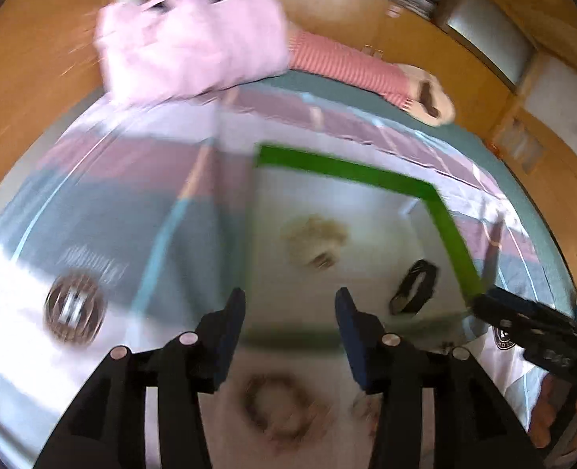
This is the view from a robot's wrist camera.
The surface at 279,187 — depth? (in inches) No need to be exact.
13
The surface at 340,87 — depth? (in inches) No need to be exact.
29
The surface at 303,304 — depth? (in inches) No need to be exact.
9
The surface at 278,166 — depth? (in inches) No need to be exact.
11
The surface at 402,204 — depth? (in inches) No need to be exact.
14
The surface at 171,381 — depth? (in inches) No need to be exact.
2
